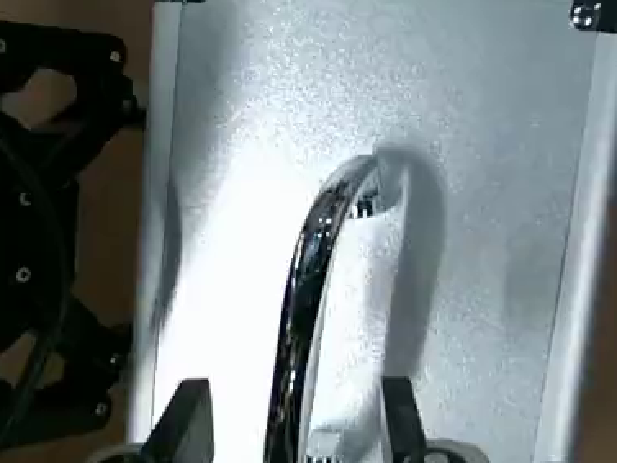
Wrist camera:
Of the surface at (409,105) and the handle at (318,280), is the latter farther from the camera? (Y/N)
N
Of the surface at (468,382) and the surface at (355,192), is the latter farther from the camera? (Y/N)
N
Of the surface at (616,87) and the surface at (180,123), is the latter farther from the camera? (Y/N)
Y
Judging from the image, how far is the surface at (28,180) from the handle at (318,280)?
9.9 centimeters
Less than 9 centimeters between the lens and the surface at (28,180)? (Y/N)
N
